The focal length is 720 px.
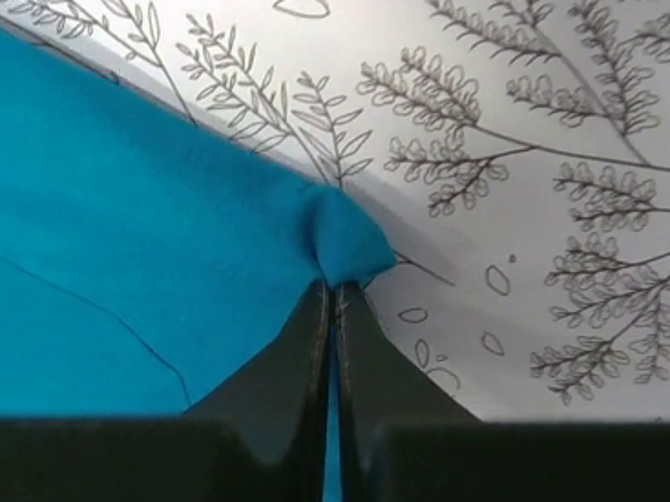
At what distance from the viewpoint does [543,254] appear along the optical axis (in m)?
0.145

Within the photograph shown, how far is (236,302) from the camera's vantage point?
0.543ft

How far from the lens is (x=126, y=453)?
3.4 cm

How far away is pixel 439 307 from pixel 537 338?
0.071ft

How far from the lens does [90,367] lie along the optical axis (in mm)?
187

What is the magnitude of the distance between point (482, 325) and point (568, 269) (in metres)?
0.022

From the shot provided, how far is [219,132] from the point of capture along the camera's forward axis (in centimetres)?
15.7

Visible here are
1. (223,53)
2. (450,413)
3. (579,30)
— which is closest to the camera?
(450,413)

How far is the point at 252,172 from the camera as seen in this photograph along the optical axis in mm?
154

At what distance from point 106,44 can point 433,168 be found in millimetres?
77

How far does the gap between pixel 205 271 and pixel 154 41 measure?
2.04 inches

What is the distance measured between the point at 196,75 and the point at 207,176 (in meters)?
0.022

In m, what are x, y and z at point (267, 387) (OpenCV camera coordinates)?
(-0.008, 0.017, 0.090)

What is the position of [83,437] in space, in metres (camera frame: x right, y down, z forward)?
(-0.012, 0.009, 0.034)

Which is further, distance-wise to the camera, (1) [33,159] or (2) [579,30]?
(1) [33,159]

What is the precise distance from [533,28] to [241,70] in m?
0.060

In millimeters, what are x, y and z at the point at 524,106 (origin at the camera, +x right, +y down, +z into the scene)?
(36, -28, 135)

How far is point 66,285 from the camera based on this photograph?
0.180m

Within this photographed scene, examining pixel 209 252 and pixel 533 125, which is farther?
pixel 209 252

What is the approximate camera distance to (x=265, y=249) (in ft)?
0.514

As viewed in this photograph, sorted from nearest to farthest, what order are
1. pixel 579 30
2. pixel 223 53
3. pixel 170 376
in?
pixel 579 30 < pixel 223 53 < pixel 170 376

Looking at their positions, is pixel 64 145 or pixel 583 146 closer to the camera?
pixel 583 146

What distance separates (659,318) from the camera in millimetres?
143
